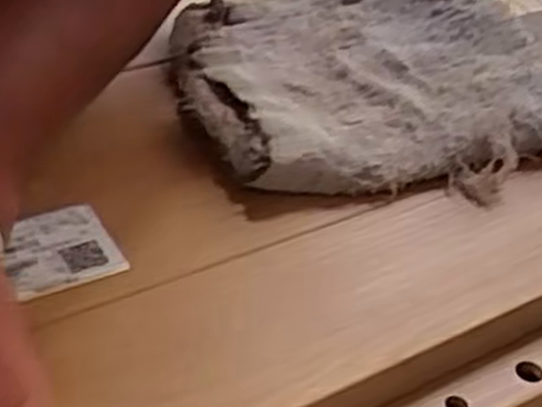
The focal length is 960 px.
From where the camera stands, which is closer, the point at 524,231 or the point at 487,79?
the point at 524,231

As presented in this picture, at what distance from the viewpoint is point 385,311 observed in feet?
1.038

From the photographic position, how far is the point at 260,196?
14.16 inches

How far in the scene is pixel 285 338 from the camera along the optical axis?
1.012 feet

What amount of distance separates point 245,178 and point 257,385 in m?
0.098

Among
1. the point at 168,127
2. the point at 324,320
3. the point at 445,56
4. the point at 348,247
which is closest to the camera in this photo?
the point at 324,320

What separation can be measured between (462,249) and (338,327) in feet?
0.223

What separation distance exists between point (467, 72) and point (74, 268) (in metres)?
0.201

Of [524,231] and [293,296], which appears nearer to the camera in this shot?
[293,296]

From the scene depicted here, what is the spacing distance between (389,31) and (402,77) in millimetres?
39

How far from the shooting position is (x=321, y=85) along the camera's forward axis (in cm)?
41.7

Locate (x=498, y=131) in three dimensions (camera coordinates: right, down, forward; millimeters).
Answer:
(90, -29, 378)

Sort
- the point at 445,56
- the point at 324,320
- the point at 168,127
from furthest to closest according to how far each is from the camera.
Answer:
the point at 445,56, the point at 168,127, the point at 324,320

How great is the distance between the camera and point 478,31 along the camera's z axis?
1.468ft

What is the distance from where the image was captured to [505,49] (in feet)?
1.433

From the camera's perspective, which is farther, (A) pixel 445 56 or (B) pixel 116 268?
(A) pixel 445 56

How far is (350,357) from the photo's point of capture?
297 millimetres

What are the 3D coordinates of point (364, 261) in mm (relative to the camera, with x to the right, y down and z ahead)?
(33, 21, 341)

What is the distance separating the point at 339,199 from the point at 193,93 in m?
0.084

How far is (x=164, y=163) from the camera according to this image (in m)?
0.378

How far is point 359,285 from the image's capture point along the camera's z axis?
0.330 meters

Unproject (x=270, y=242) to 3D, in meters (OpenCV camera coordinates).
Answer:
(0.000, 0.014, 0.345)

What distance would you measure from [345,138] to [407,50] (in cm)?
9.2
